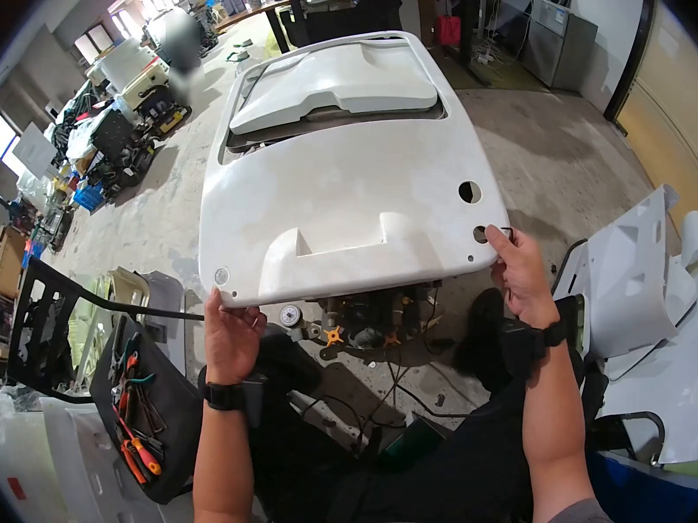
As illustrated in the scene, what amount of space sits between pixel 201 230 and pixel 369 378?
26.58 inches

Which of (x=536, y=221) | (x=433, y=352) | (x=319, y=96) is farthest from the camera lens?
(x=536, y=221)

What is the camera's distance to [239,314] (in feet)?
1.190

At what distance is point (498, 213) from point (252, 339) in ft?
1.211

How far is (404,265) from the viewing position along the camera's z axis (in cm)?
28.6

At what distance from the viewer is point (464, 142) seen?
0.310m

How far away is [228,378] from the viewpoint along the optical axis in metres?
0.294

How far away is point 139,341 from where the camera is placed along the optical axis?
48.7cm

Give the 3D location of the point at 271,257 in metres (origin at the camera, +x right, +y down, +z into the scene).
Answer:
(-0.093, -0.006, 0.318)

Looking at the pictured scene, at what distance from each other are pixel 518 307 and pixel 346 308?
20.87 inches

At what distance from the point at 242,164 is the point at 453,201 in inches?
11.33

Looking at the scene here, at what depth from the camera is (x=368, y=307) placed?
69.6 cm

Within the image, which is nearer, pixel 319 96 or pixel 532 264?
pixel 532 264

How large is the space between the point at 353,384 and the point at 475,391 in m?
0.394

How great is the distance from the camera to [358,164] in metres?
0.324

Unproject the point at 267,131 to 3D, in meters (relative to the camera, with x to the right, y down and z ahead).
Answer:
(-0.142, -0.229, 0.416)

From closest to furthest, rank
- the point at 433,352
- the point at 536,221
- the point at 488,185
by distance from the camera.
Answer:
the point at 488,185 < the point at 433,352 < the point at 536,221

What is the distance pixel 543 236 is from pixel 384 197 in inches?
35.17

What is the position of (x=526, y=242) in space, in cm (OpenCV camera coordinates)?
(21.5, -2.6, 27.5)

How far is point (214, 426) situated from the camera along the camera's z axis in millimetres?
267

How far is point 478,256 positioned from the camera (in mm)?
289

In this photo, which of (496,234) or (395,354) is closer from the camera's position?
(496,234)
